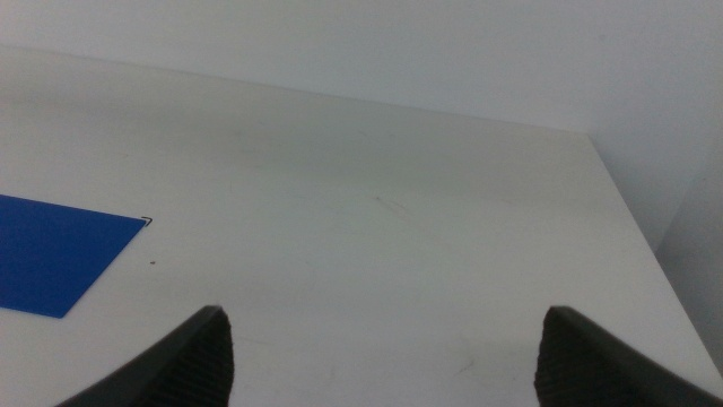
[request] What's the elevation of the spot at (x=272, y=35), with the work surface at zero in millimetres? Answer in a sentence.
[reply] Its height is 64 mm.
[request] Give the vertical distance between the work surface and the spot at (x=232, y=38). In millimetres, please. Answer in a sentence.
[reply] Its height is 53 mm.
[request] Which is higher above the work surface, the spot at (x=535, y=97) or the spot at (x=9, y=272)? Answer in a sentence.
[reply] The spot at (x=535, y=97) is higher.
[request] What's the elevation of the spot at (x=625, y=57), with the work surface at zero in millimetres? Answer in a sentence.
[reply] Its height is 97 mm.
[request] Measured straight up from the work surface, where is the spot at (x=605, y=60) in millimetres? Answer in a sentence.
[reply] Its height is 91 mm.
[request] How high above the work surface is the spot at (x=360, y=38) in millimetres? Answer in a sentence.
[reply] Its height is 76 mm.
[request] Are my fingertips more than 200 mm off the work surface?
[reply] No.
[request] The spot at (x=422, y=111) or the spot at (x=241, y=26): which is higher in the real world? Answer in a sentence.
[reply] The spot at (x=241, y=26) is higher.
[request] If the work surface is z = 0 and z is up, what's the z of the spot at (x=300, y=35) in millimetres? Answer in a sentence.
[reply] It's 69 mm up.
